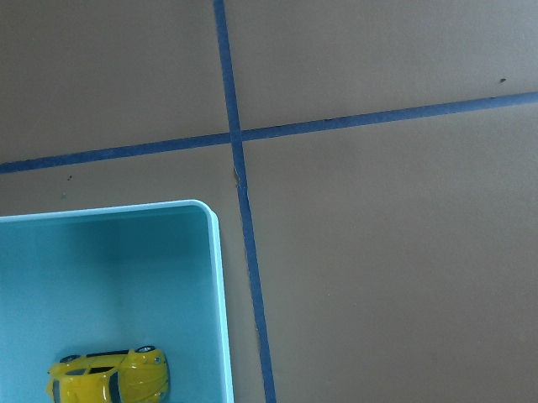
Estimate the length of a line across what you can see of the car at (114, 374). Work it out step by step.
Physical size ~ 10.4 cm
Edges: (50, 374), (168, 374)
Size in the image = 168 - 50 = 118 px
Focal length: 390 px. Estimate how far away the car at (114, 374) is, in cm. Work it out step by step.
Distance = focal length * physical size / size in the image = 390 * 10.4 / 118 = 34.4 cm
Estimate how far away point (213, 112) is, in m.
0.371
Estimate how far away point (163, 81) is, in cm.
37.0
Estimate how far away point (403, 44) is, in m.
0.374
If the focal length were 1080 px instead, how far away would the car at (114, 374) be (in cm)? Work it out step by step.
Distance = focal length * physical size / size in the image = 1080 * 10.4 / 118 = 95.2 cm
